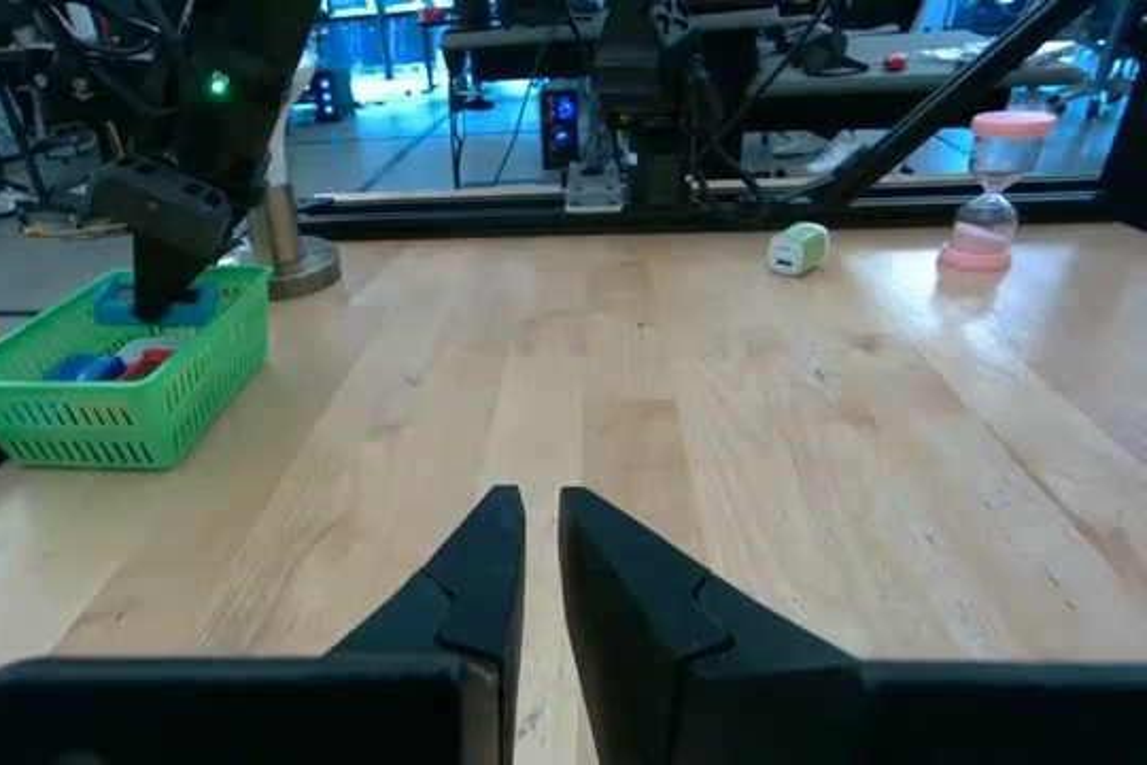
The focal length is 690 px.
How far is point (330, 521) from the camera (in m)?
0.294
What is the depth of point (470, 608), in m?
0.067
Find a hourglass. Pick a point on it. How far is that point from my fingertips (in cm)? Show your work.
Where the fingertips would meet: at (536, 509), depth: about 11.0 cm
Hourglass: at (1007, 130), depth: about 44.1 cm
Ahead = object depth - fingertip depth = 44.1 - 11.0 = 33.1 cm
Right of the fingertips: about 33.7 cm
Down from the fingertips: about -18.7 cm
Straight-line distance = sqrt(ahead^2 + right^2 + down^2) = sqrt(33.1^2 + 33.7^2 + (-18.7)^2) = 50.8 cm
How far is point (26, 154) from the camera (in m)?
3.534
